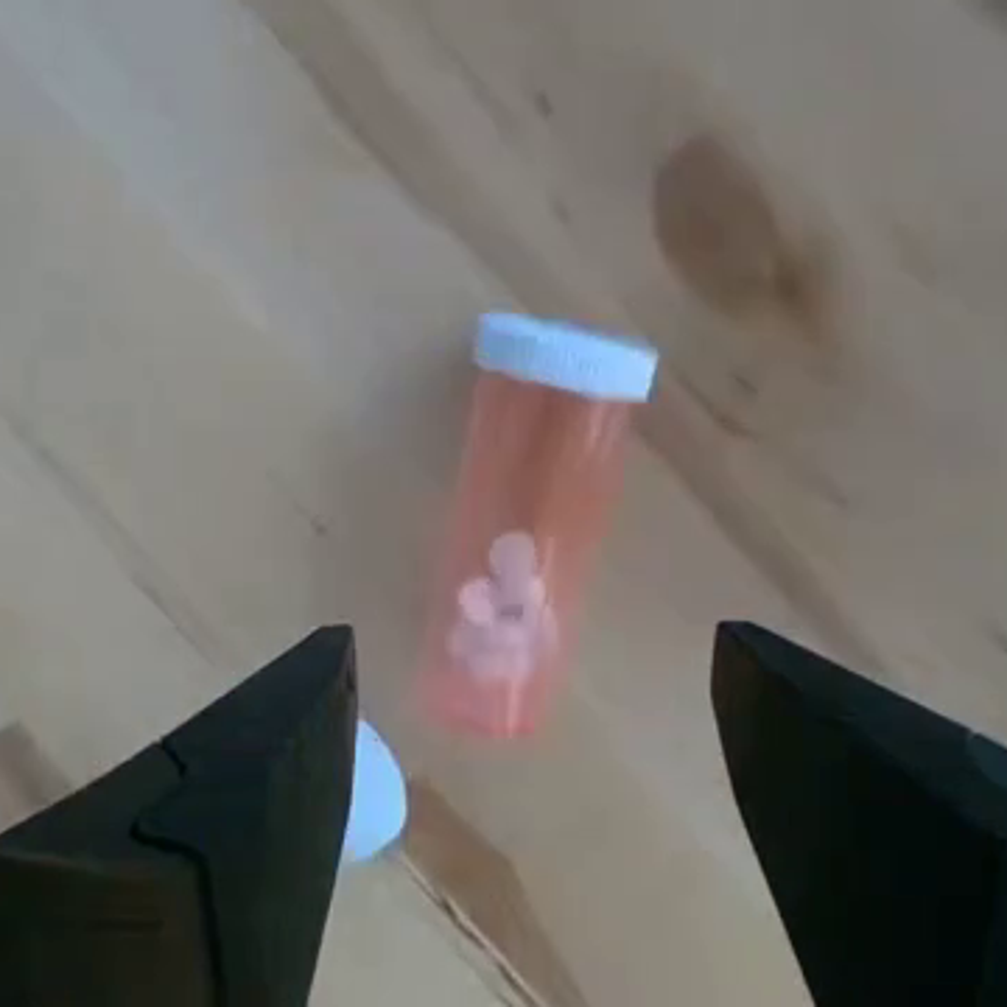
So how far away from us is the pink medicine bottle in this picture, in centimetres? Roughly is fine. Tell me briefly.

Depth: 13 centimetres.

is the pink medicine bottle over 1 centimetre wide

yes

